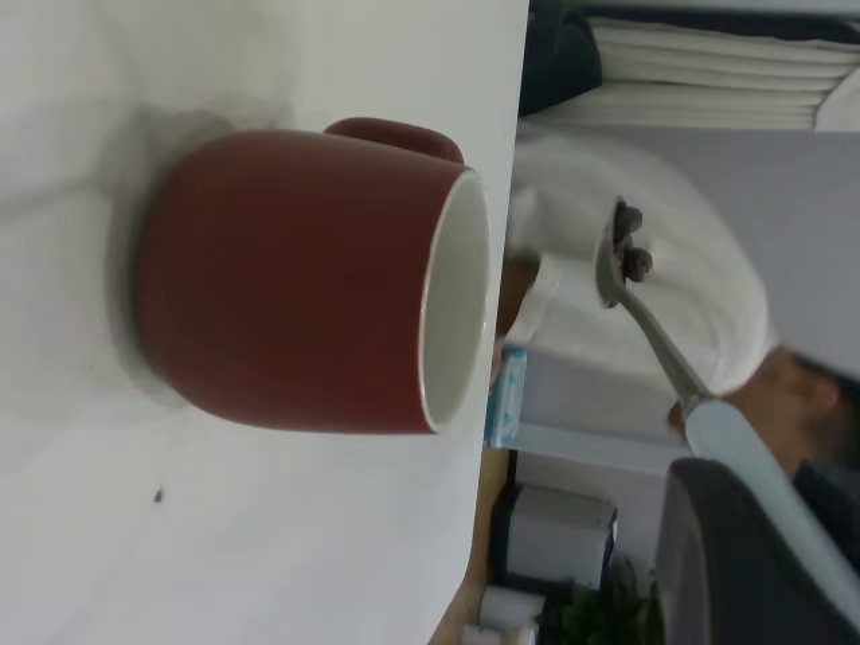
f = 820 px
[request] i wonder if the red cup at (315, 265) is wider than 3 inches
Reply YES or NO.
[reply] YES.
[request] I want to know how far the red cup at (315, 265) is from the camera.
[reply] Around 21.4 centimeters.
